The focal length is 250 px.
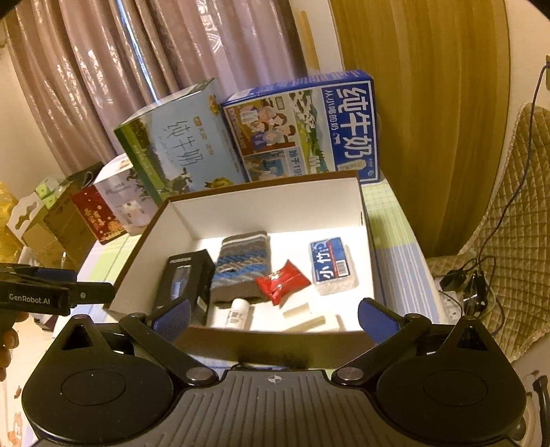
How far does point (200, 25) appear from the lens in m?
0.906

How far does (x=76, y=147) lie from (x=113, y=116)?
0.492m

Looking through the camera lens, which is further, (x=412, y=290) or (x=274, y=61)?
(x=274, y=61)

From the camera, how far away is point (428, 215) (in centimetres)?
70.4

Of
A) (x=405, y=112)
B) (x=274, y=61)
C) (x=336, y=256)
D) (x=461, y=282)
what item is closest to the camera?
(x=336, y=256)

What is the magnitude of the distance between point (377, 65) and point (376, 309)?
0.533 metres

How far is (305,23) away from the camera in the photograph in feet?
2.039

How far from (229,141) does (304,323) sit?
35.7cm

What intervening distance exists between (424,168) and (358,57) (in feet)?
1.136

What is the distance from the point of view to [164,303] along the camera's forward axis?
36.5 cm

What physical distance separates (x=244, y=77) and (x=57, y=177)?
4.006ft

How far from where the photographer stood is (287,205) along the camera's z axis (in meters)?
0.423

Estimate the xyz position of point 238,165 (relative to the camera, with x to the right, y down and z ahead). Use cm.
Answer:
(-7.3, -14.6, 50.0)

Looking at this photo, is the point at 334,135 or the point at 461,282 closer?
the point at 334,135

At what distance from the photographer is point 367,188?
0.504 metres

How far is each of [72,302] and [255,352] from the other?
19.5cm

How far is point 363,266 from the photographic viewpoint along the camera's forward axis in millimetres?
377

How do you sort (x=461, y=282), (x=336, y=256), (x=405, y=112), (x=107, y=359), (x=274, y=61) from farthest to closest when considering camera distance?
1. (x=274, y=61)
2. (x=461, y=282)
3. (x=405, y=112)
4. (x=336, y=256)
5. (x=107, y=359)

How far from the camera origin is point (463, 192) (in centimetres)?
63.9

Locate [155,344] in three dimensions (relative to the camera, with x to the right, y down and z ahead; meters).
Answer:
(-0.036, 0.033, 0.068)

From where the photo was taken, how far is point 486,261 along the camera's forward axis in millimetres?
542

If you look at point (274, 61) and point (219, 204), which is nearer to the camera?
point (219, 204)

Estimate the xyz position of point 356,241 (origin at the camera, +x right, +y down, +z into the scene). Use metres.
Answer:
(0.137, 0.005, 0.414)
